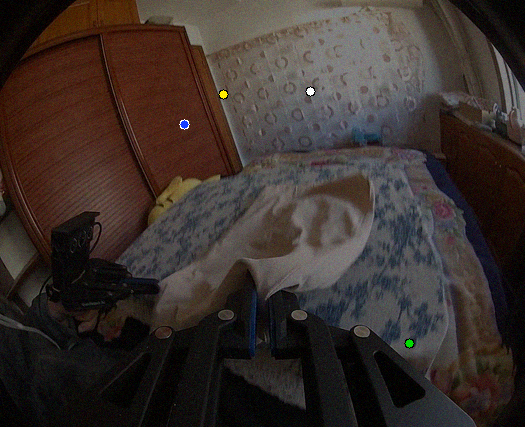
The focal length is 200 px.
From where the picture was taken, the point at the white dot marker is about 1.73 metres away.
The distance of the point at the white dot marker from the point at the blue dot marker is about 1.37 metres.
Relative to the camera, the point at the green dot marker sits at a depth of 0.14 metres.
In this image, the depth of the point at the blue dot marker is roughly 1.17 metres.
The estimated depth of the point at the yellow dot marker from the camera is 2.10 metres.
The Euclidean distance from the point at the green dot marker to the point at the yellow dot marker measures 2.70 metres.
